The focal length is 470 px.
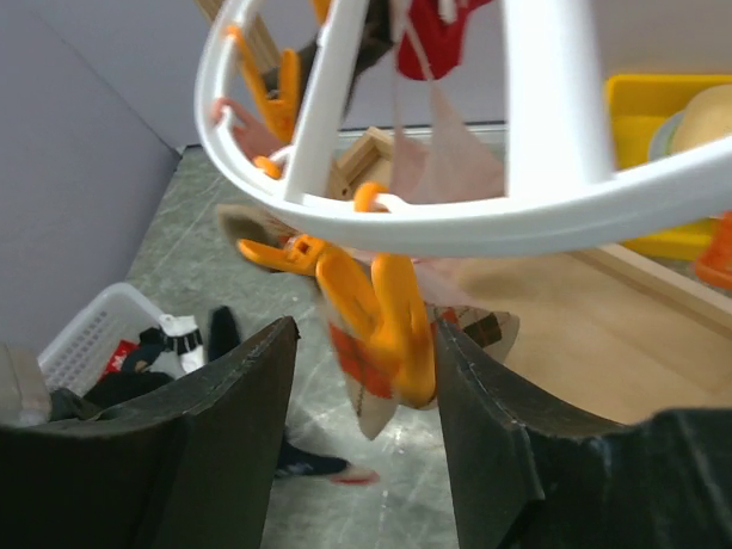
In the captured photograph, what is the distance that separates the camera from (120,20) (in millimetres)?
679

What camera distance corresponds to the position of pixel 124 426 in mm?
66

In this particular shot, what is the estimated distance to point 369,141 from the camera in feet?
2.32

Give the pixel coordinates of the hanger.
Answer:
[466, 222]

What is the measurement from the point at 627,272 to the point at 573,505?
54.6 cm

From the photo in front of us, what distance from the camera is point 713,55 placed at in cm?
55.3

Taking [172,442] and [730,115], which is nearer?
[172,442]

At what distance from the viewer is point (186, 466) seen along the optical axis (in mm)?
70

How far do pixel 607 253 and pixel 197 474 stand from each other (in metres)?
0.54

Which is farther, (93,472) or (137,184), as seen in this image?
(137,184)

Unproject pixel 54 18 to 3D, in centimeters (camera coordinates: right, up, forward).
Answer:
(-45.7, 37.6, 69.3)

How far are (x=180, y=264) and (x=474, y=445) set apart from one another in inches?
29.91

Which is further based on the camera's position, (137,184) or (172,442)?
(137,184)

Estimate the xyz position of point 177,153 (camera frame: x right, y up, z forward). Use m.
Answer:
(-0.373, 0.240, 0.934)

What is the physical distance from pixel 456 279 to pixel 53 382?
552 mm

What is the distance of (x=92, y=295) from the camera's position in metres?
0.78

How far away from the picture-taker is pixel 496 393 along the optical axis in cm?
8.6

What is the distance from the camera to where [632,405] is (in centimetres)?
47.7
